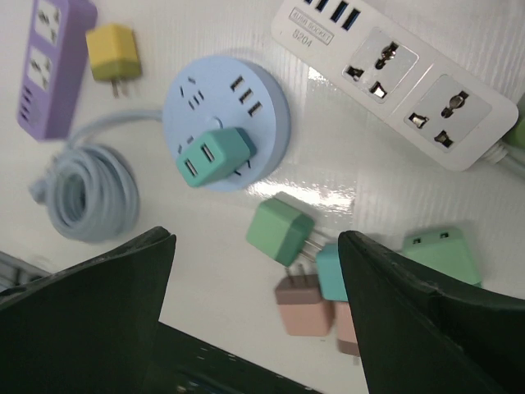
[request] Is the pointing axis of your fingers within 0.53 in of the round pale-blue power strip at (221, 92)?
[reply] Nope.
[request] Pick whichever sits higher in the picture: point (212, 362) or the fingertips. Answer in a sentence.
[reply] In the picture, the fingertips appear higher than point (212, 362).
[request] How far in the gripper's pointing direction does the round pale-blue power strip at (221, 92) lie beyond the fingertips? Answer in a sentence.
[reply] Only counting the approach direction, the round pale-blue power strip at (221, 92) is forward of the fingertip plane by 13.7 cm.
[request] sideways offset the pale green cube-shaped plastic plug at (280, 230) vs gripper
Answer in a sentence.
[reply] The TCP must translate sideways to align with the pale green cube-shaped plastic plug at (280, 230), by 1.8 cm to the right.
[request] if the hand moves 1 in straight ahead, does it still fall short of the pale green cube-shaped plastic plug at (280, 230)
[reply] Yep.
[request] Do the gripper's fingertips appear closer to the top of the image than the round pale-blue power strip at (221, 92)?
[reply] Nope.
